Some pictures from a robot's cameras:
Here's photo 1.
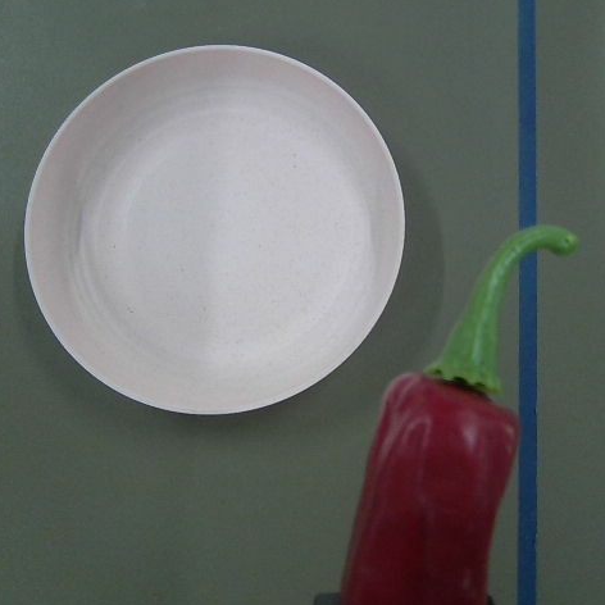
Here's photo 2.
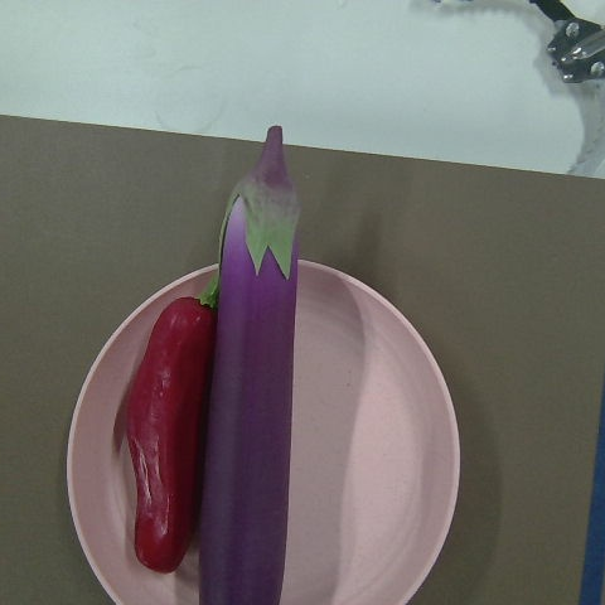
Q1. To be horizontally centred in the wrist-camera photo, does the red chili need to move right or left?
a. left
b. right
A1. b

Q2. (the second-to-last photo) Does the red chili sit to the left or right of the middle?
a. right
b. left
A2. a

